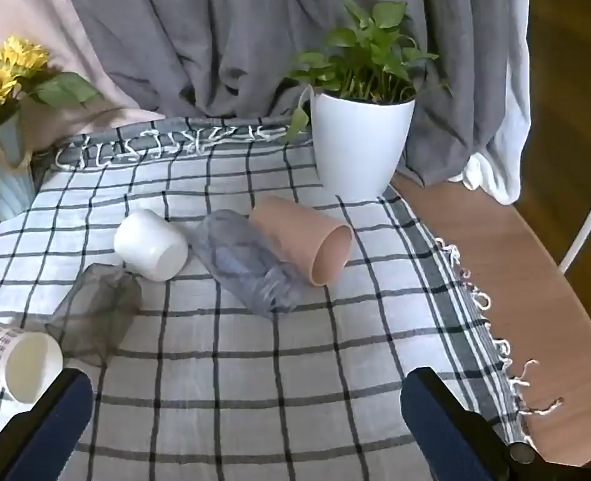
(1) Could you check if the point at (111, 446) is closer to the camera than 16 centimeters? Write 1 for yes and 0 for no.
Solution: 0
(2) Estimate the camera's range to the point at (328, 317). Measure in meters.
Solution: 0.395 meters
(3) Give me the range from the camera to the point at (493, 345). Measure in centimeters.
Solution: 36.6 centimeters
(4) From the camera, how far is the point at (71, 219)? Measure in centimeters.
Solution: 49.7 centimeters
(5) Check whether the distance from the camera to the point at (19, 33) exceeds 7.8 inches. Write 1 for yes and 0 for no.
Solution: 1
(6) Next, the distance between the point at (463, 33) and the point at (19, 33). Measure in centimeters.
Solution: 64.2 centimeters
